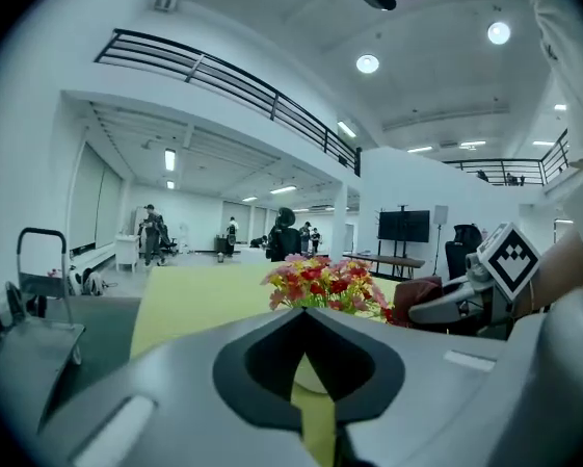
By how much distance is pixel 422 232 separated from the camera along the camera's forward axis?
107.60 inches

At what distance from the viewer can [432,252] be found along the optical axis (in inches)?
105.12

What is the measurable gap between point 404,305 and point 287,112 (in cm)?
359.7

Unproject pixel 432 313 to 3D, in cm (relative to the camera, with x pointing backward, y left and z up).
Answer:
(-15.4, -19.1, -11.2)

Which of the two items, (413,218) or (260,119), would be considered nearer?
(260,119)

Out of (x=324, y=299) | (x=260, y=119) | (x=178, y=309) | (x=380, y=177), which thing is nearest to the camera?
(x=324, y=299)

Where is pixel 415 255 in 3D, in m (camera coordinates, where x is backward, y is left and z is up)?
(-2.930, -2.780, -0.505)

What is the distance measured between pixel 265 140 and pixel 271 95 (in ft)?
3.83

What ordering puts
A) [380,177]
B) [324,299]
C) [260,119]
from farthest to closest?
[380,177] → [260,119] → [324,299]

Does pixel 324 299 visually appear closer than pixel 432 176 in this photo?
Yes

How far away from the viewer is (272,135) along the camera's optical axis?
7.699ft

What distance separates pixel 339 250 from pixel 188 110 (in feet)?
13.12

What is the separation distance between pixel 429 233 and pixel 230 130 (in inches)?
169.09

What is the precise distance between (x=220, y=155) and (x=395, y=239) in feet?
14.54

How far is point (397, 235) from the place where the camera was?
3.15 meters

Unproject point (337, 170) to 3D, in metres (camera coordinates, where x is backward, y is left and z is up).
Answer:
(-3.524, -1.086, 1.536)

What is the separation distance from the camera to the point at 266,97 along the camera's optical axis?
93.71 inches

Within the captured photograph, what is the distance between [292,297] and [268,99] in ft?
11.29

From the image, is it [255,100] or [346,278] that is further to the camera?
[255,100]

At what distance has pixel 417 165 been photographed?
311.5 centimetres

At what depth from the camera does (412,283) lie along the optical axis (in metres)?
0.20

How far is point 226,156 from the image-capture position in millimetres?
3264

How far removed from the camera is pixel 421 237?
2.74m
